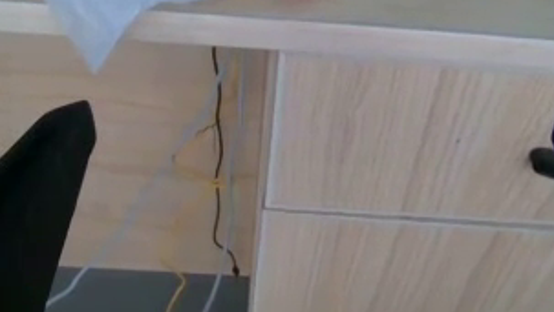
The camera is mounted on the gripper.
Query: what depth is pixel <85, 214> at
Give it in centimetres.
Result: I'd say 115.5 cm.
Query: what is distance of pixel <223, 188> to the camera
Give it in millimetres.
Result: About 1053 mm from the camera.
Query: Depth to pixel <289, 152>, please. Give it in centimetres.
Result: Maybe 37.6 cm.
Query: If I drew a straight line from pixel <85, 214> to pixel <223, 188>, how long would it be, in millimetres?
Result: 296 mm or so.
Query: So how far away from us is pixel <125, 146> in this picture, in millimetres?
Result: 1020 mm, roughly.
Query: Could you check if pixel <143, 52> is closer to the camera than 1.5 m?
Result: Yes
